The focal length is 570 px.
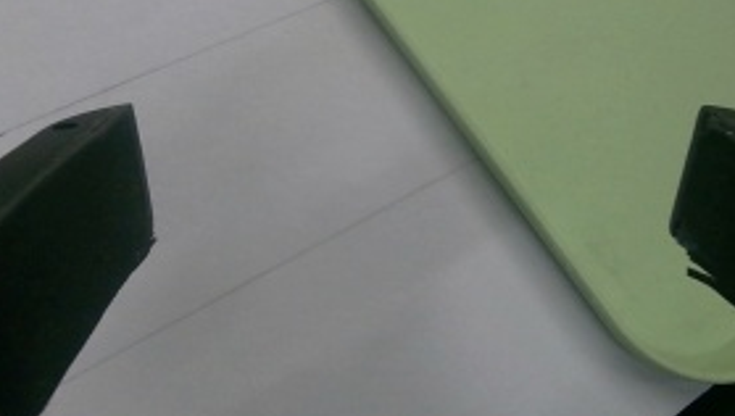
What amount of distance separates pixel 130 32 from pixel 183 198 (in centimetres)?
7.6

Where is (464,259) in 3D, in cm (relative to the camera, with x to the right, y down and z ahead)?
(3.4, 1.8, 20.2)

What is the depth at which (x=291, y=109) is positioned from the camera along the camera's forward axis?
0.218 metres

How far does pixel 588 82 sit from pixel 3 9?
23.5 centimetres

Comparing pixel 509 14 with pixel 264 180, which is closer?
pixel 264 180

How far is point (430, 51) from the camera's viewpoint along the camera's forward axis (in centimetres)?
22.7

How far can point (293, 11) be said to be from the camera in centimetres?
23.5

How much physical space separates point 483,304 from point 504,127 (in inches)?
2.67

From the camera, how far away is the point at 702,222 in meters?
0.090

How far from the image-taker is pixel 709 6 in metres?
0.243

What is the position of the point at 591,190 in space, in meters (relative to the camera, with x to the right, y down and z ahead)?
(0.083, -0.006, 0.210)

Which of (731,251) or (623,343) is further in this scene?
(623,343)

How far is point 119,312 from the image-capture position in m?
0.186

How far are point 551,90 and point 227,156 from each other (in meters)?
0.127

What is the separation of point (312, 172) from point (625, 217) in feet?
0.378

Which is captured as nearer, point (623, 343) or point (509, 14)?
point (623, 343)

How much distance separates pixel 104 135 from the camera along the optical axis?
7.9cm

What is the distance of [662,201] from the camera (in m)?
0.210

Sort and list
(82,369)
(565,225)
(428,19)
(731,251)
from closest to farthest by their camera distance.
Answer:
(731,251), (82,369), (565,225), (428,19)

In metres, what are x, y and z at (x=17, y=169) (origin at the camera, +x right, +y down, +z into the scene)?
(-0.043, -0.005, 0.070)

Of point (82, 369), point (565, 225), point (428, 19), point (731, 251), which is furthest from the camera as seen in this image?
point (428, 19)

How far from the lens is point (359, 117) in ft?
0.719

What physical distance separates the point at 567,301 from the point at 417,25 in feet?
0.401
